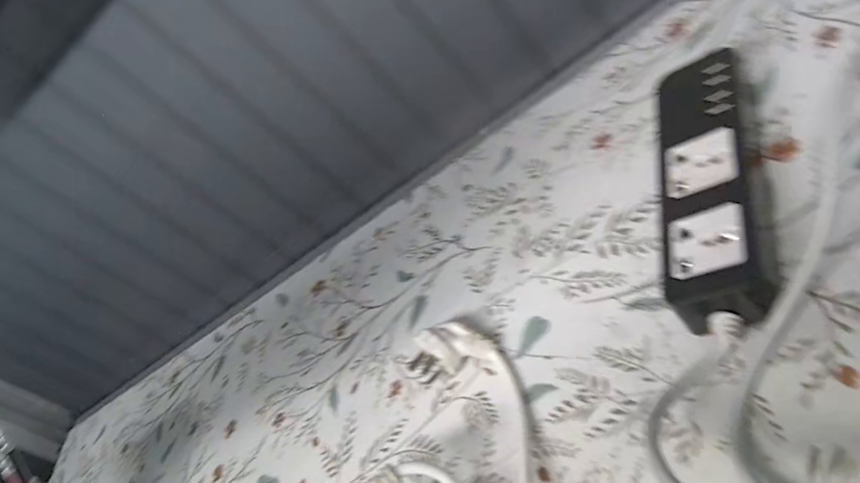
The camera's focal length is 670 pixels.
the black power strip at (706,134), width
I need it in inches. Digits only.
1.8
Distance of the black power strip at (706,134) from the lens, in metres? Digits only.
0.369
